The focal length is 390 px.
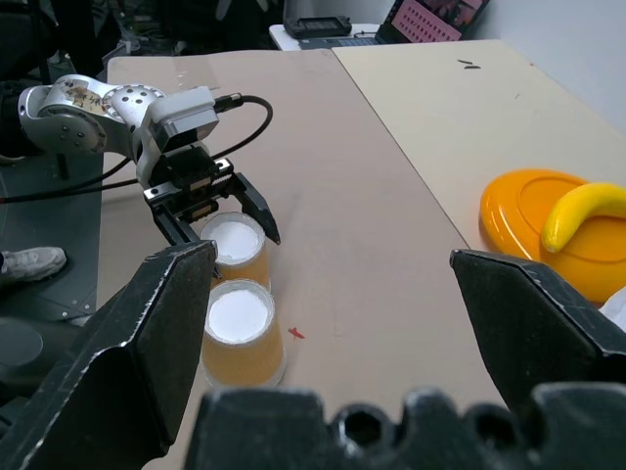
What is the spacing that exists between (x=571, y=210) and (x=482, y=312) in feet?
1.221

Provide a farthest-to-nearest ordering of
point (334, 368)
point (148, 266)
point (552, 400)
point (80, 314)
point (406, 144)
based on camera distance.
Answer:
point (80, 314) > point (406, 144) > point (334, 368) > point (148, 266) > point (552, 400)

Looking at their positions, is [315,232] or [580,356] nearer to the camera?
[580,356]

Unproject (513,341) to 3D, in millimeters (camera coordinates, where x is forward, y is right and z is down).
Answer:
(76, 41, 21)

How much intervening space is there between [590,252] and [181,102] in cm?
40.1

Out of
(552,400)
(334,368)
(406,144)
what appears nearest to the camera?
(552,400)

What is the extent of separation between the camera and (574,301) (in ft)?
0.221

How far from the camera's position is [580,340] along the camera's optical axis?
2.37 inches

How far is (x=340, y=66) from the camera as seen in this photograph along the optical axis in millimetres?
692

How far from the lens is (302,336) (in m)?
0.351

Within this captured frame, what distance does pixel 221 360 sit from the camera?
0.919 ft

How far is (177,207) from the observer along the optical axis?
0.312 metres

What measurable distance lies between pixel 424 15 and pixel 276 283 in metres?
0.922

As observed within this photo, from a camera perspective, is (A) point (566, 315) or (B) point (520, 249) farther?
(B) point (520, 249)

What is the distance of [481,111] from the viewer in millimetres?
634

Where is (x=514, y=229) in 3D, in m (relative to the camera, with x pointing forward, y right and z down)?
(0.409, 0.219, -0.005)

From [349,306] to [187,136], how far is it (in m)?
0.213

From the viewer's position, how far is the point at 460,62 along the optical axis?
2.448ft

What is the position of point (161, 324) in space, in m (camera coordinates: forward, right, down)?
(0.066, -0.025, 0.016)

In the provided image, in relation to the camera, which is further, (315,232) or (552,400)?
(315,232)

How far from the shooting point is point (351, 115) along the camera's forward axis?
0.593 m
